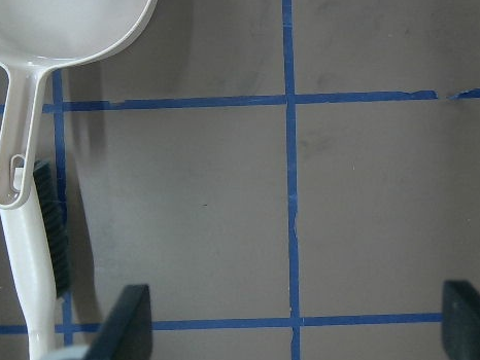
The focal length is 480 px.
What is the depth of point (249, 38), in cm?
49.6
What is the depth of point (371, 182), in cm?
50.2
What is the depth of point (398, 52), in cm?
49.5
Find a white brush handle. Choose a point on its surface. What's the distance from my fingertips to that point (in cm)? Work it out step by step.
Where the fingertips would meet: at (294, 295), depth ≈ 16.0 cm
White brush handle: at (24, 228), depth ≈ 45.3 cm
Forward = object depth - fingertip depth = 45.3 - 16.0 = 29.3 cm
Right of the fingertips ≈ -23.8 cm
Down from the fingertips ≈ 4.7 cm
Distance = sqrt(forward^2 + right^2 + down^2) = sqrt(29.3^2 + (-23.8)^2 + 4.7^2) = 38.0 cm
